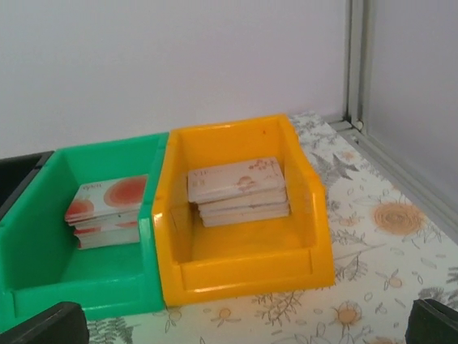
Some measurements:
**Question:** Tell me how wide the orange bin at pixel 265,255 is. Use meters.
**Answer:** 0.120

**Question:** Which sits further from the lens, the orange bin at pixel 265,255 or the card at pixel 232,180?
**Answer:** card

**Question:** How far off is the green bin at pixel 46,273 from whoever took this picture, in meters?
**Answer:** 0.291

